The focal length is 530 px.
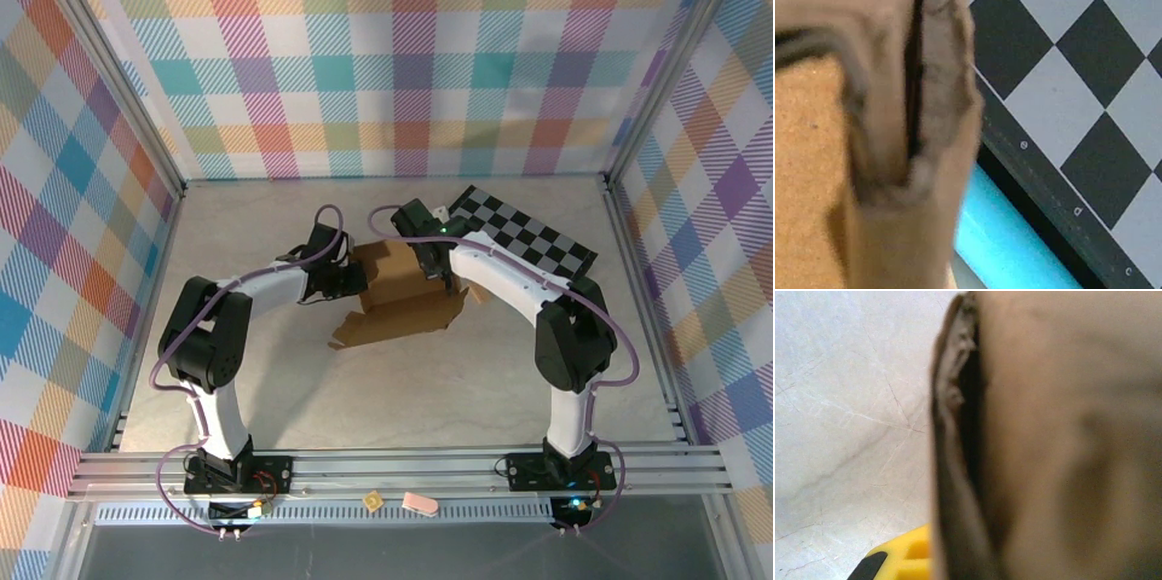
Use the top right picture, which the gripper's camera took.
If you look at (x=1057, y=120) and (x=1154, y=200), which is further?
(x=1154, y=200)

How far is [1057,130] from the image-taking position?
9.49 inches

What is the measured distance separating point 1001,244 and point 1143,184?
80 millimetres

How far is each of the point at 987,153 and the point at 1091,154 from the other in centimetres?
5.2

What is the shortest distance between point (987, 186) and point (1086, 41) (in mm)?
84

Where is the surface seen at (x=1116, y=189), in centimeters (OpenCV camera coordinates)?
(6.6, 2.1, 25.5)

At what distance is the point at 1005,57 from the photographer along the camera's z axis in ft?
0.758

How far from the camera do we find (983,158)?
230mm

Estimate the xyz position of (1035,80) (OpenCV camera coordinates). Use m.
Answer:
(0.029, -0.028, 0.238)

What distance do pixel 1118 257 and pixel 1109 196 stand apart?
2.8 cm

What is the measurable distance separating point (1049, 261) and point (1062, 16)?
0.111 meters

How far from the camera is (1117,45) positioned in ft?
0.873

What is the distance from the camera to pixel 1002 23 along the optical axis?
23.2cm

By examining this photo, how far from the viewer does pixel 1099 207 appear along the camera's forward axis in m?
0.249

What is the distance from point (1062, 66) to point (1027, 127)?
3.6 cm

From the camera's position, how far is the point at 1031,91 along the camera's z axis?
23.6 centimetres

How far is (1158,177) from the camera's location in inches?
10.64

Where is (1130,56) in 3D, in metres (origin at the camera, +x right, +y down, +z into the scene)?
(0.077, -0.043, 0.270)

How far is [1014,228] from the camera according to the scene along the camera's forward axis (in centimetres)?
23.3
